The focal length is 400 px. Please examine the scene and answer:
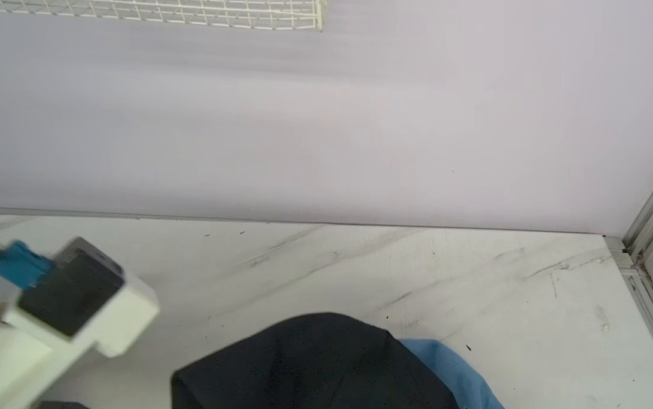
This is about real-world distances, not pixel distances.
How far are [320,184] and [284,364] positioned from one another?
11.40 inches

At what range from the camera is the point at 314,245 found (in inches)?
21.82

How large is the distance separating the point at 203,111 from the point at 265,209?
0.149m

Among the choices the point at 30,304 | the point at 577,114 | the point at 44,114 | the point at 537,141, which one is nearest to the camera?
the point at 30,304

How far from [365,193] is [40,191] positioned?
0.442 m

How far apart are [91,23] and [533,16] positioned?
0.448 metres

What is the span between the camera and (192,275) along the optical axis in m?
0.532

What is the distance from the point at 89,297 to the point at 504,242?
0.497m

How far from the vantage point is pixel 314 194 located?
0.573m

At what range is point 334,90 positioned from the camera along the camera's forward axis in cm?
47.3

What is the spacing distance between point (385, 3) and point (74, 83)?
0.356 meters

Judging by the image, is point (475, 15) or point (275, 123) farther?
point (275, 123)

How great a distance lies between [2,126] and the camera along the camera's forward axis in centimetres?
56.6

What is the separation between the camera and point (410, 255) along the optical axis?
20.99 inches

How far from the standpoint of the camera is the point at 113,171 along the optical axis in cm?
59.2

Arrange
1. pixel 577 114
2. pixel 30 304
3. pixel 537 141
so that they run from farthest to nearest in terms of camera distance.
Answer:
pixel 537 141 → pixel 577 114 → pixel 30 304

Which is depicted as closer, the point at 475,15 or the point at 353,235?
the point at 475,15

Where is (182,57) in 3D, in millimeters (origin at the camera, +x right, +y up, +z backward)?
(-147, 145, -475)

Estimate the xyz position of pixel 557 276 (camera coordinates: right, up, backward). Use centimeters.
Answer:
(31.3, -9.0, -49.1)

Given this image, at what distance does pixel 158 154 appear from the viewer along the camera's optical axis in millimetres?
563

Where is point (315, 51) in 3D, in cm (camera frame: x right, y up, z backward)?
(-0.7, 15.1, -44.8)

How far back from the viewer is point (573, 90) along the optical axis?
16.83 inches

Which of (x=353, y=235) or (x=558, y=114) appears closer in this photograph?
(x=558, y=114)
